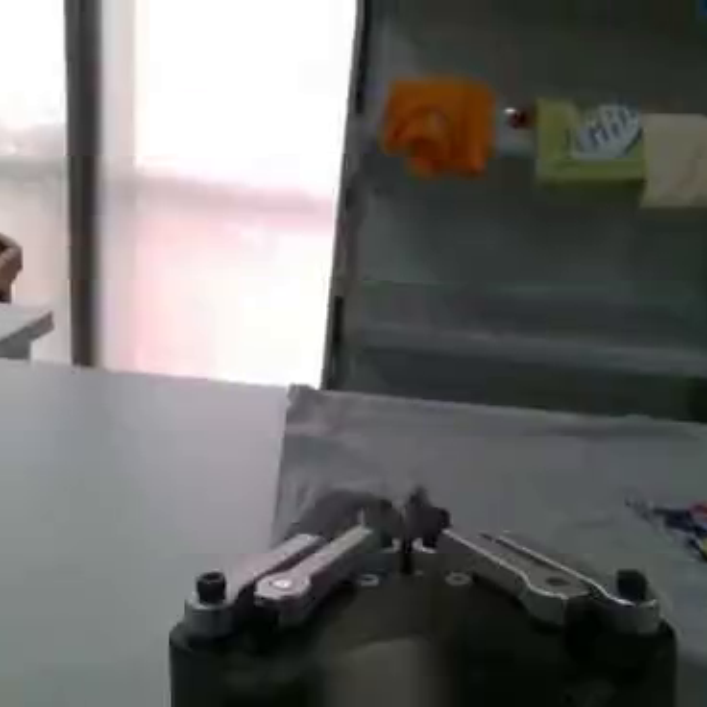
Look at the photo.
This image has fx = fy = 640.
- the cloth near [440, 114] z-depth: 105.0 cm
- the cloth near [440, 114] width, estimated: 18.8 cm
